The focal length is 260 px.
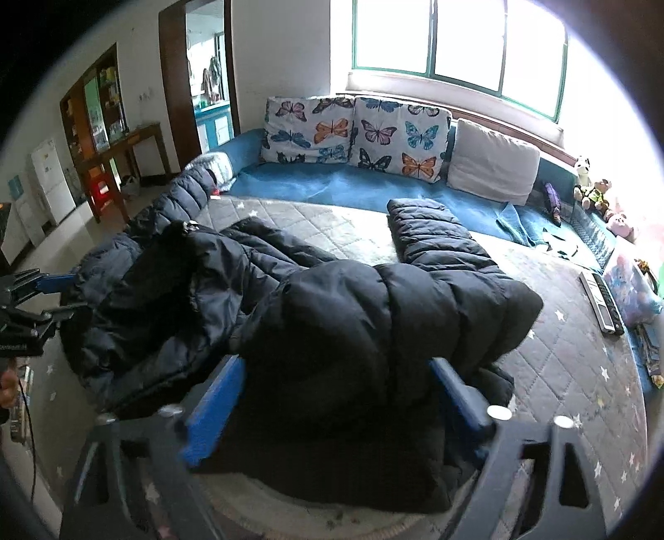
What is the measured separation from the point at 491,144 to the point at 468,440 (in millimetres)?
1819

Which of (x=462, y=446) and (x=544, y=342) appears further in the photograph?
(x=544, y=342)

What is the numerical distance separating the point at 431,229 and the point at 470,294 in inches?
10.35

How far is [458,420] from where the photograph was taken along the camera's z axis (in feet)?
0.229

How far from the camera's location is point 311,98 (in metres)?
1.388

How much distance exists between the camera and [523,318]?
0.478ft

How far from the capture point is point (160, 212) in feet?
1.252

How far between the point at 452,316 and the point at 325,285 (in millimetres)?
71

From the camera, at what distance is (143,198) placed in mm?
2192

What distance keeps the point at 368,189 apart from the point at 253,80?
1.411 m

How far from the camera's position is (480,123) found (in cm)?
148.6

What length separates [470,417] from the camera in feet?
0.211

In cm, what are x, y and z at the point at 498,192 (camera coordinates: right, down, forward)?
(108.5, -61.8, 134.7)

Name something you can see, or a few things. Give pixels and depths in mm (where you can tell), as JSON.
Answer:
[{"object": "white pillow", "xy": [494, 166], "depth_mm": 1296}, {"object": "coat", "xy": [365, 324]}, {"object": "blue sofa", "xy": [340, 187], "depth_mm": 1279}]

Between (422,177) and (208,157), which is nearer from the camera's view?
(208,157)

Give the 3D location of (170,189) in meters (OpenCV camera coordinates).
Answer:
(-0.341, -0.201, 0.421)

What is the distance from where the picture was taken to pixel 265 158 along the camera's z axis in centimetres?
160.9

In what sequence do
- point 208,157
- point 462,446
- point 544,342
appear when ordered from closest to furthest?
point 462,446, point 544,342, point 208,157
